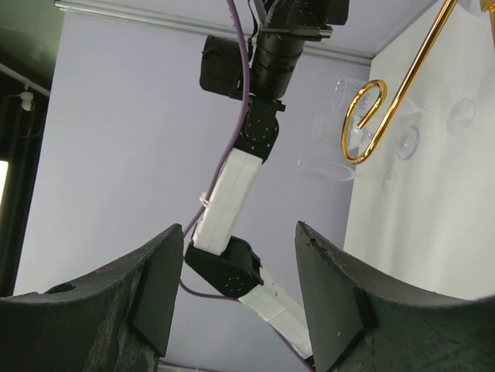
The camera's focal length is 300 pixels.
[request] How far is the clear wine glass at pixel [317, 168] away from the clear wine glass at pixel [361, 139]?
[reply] about 4.5 in
